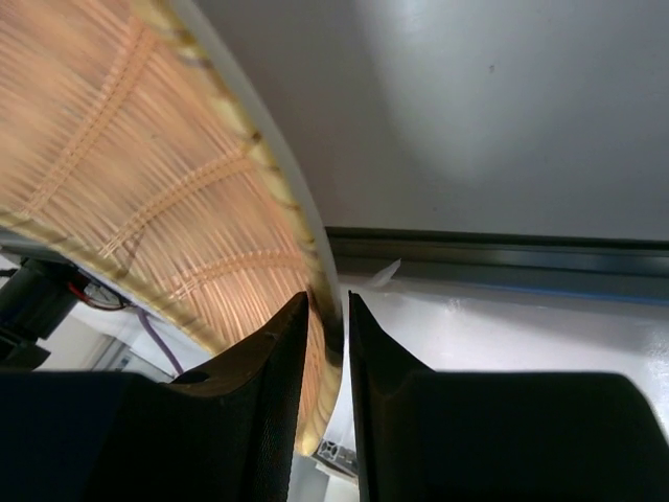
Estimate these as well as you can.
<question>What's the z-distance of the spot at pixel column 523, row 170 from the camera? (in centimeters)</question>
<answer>10.0 centimeters</answer>
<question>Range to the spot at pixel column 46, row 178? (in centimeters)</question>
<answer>17.4 centimeters</answer>
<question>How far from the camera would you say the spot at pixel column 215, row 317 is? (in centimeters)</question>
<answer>19.8 centimeters</answer>
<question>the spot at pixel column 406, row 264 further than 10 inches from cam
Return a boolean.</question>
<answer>False</answer>
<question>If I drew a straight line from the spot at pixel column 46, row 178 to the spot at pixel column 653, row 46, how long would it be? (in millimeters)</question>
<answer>209 millimeters</answer>
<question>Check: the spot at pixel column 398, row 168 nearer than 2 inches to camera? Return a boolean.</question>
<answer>False</answer>
